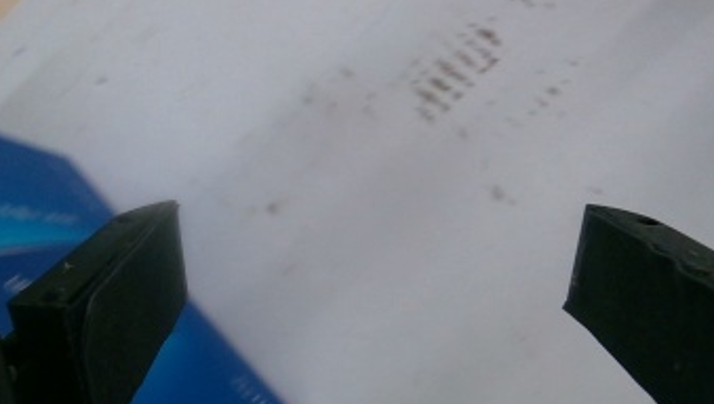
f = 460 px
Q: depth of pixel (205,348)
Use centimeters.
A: Around 26.1 centimeters.
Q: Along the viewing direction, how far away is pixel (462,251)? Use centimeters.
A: Around 29.1 centimeters.
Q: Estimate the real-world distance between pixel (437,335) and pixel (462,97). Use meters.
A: Around 0.153 meters.
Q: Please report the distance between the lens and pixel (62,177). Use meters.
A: Around 0.273 meters.
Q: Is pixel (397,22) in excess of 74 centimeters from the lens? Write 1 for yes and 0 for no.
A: 0
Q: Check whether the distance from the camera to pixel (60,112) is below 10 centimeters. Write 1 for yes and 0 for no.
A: 0
